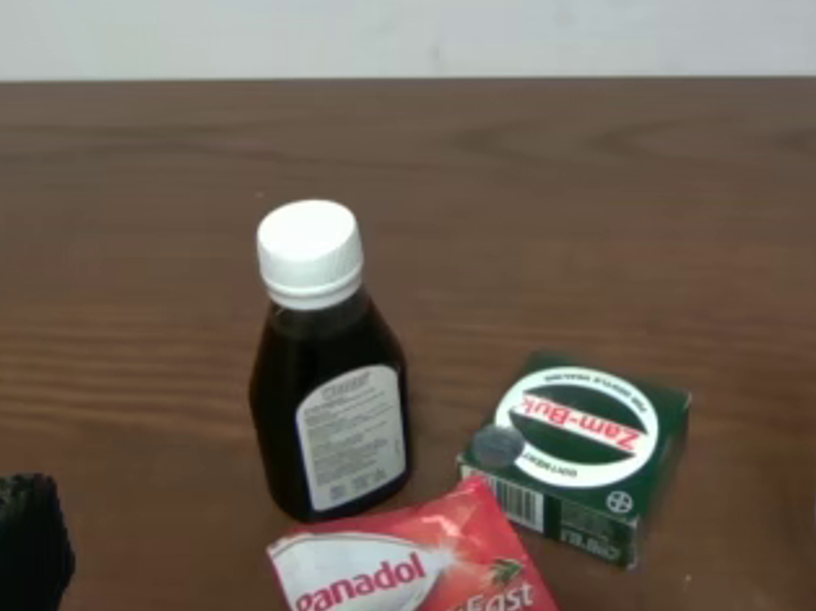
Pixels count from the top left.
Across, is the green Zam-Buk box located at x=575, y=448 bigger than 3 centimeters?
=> Yes
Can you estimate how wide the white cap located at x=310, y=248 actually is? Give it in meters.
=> 0.029 meters wide.
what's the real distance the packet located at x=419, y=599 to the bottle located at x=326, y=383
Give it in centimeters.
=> ~6.7 centimeters
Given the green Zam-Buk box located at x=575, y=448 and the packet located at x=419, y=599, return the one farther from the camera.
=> The farther one is the green Zam-Buk box.
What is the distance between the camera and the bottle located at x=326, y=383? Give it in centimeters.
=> The depth is 25.7 centimeters.
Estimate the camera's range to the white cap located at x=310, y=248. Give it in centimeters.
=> About 24.3 centimeters from the camera.
